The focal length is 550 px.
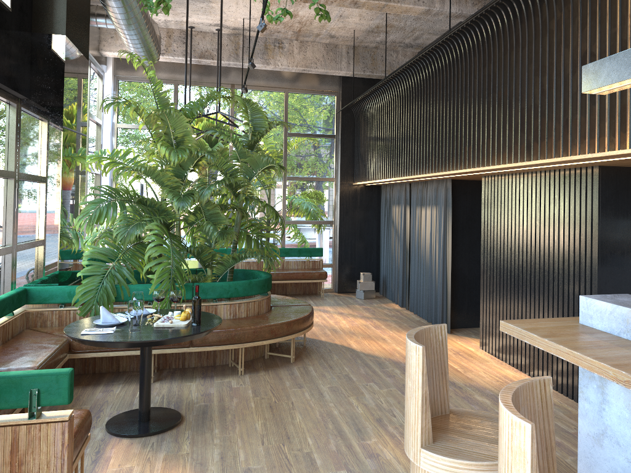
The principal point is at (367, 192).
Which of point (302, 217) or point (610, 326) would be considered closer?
point (610, 326)

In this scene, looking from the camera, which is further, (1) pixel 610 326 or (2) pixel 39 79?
(2) pixel 39 79

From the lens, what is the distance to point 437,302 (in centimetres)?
744

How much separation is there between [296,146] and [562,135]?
6.69 metres

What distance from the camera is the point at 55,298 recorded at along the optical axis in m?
5.18

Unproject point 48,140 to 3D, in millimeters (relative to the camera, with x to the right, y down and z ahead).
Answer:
(-3081, -509, 5288)

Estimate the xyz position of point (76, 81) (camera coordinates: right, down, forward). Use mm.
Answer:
(-3083, -1175, 5781)

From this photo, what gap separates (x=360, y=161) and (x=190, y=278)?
476cm

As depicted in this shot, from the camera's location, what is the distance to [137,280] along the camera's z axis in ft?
21.3

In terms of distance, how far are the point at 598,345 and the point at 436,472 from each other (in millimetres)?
964

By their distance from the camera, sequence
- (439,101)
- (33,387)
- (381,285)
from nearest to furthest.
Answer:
(33,387) < (439,101) < (381,285)

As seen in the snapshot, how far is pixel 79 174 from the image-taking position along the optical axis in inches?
236

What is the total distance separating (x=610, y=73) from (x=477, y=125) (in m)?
2.71

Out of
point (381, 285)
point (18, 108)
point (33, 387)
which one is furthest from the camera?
point (381, 285)

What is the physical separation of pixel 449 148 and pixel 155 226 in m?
3.23

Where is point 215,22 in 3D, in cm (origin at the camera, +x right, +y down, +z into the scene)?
(-236, -264, 848)

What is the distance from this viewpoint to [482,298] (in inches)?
251

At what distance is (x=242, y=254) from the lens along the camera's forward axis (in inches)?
237

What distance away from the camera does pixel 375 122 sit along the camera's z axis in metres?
9.00

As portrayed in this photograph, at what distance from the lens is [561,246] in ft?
16.2

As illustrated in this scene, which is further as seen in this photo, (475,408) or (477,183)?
(477,183)

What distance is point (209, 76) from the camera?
31.8 ft

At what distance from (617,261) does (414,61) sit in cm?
359
